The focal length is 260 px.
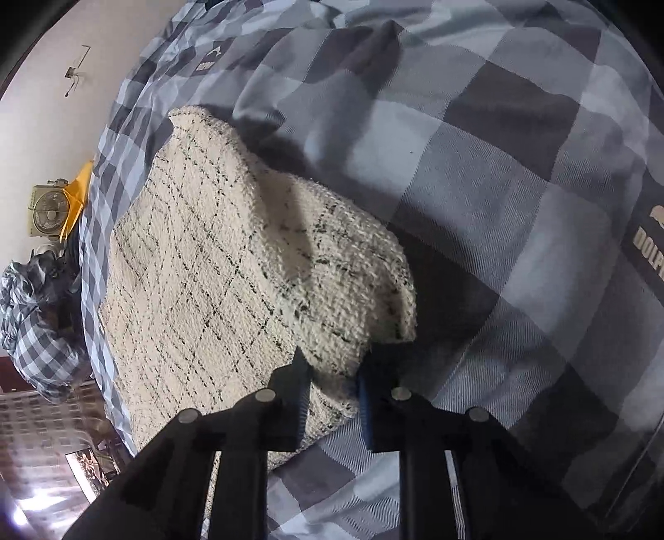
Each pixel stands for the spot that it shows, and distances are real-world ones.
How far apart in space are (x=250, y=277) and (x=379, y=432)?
4.16 inches

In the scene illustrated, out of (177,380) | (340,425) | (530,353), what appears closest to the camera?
(530,353)

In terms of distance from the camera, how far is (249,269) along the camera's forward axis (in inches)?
5.46

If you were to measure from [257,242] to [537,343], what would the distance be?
0.462 ft

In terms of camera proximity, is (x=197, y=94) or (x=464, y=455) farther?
(x=197, y=94)

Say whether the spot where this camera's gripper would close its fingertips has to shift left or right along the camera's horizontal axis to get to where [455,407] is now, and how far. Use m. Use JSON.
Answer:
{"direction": "right", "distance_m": 0.061}

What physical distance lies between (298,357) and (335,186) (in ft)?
0.297

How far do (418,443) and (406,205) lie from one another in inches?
4.01

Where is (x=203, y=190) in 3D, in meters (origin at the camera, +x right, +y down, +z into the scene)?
(-0.090, -0.065, 0.155)

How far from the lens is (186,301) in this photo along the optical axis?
0.547 ft

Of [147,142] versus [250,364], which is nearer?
[250,364]

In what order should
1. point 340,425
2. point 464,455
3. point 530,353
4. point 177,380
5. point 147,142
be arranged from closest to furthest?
point 464,455 → point 530,353 → point 340,425 → point 177,380 → point 147,142

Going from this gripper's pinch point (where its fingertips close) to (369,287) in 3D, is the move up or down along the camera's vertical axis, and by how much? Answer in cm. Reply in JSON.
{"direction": "up", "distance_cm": 3.5}

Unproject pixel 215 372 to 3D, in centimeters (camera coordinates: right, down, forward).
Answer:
(-8.0, 6.2, 15.5)

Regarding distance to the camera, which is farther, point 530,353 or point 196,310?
point 196,310

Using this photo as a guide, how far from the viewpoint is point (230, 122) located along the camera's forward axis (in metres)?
0.168

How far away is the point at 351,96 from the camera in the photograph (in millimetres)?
124

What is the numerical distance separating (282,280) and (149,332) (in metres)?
0.185

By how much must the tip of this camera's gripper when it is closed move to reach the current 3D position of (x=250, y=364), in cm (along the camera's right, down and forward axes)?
(-5.0, 1.1, 1.0)

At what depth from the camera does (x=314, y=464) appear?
0.473 feet

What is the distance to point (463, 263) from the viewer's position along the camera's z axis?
0.347ft

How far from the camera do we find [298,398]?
0.260 ft

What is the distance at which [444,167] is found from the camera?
107 mm

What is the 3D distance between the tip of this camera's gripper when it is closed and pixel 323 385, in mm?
32

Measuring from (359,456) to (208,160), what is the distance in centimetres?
21.7

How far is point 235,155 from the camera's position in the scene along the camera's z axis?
0.421ft

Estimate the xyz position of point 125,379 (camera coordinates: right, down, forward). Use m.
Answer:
(-0.279, 0.129, 0.241)
